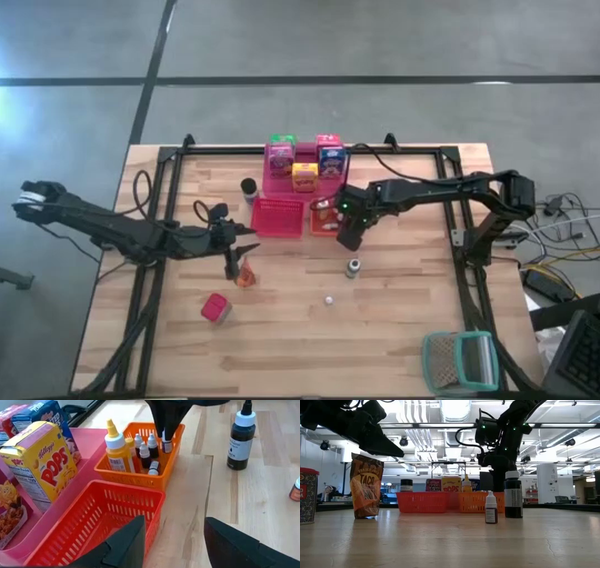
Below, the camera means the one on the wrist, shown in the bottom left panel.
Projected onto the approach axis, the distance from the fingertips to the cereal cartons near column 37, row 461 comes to 16 cm.
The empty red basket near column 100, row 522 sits 31 cm from the camera.
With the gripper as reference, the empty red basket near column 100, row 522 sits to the left.
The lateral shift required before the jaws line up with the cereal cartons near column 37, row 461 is 16 cm to the left.
